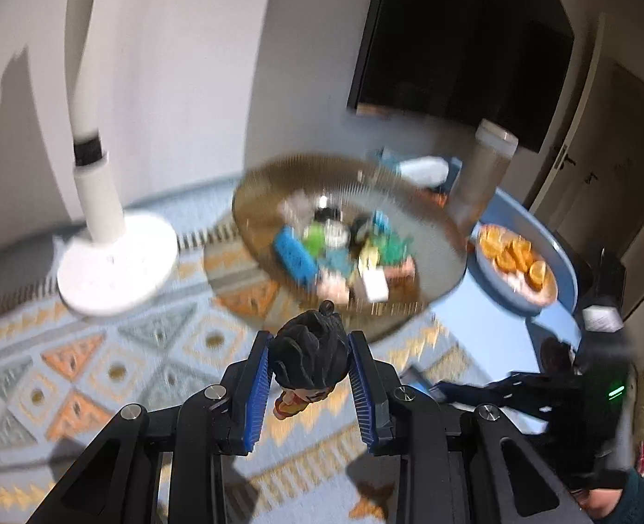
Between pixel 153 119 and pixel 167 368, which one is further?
pixel 153 119

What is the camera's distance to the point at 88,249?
0.817ft

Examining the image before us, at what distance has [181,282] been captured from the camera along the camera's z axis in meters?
0.28

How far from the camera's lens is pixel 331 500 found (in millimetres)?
159

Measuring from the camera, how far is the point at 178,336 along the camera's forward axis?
0.23 metres

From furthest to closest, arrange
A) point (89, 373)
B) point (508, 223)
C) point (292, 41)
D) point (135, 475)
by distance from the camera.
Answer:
point (508, 223), point (292, 41), point (89, 373), point (135, 475)

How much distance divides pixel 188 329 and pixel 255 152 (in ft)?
0.90

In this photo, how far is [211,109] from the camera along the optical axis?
30.9 cm

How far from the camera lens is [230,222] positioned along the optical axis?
1.171ft

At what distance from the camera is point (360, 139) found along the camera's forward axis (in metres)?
0.48

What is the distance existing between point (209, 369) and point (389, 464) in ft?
0.57

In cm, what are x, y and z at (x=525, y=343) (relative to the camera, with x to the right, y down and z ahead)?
(28.6, 11.2, 31.1)

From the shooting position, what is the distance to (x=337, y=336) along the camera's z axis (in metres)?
0.11

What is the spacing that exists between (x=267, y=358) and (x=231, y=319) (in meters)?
0.17

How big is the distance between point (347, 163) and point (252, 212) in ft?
0.54

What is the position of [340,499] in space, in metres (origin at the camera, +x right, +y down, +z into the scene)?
(0.017, 0.179, 0.160)

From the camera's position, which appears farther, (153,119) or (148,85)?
(153,119)

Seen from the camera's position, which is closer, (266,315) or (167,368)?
(167,368)

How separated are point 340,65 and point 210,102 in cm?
20.2

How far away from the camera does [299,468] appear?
0.17 metres

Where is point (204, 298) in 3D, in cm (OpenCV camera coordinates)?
(-11.8, 3.7, 26.8)

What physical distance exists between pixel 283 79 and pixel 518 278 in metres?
0.48

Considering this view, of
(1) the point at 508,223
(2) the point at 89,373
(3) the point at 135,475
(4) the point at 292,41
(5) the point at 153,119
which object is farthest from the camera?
(1) the point at 508,223
